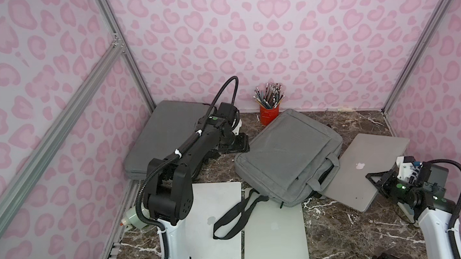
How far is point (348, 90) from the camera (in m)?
1.181
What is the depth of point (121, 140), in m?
0.994
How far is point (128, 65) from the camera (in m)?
1.016
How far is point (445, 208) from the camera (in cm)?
54.2
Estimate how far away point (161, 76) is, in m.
1.113
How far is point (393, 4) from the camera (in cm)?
88.3
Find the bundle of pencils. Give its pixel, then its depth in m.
(269, 98), 1.113 m
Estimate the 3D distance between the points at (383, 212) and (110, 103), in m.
1.108
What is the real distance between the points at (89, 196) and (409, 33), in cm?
132.6
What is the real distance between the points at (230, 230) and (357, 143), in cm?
60.1
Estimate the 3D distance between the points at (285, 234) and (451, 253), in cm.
49.7
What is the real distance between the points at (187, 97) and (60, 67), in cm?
55.4
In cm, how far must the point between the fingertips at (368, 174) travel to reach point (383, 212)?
20.0
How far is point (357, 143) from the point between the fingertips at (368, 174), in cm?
20.4
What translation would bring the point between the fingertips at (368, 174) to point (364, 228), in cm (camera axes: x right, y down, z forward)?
1.0, 20.1, 5.0
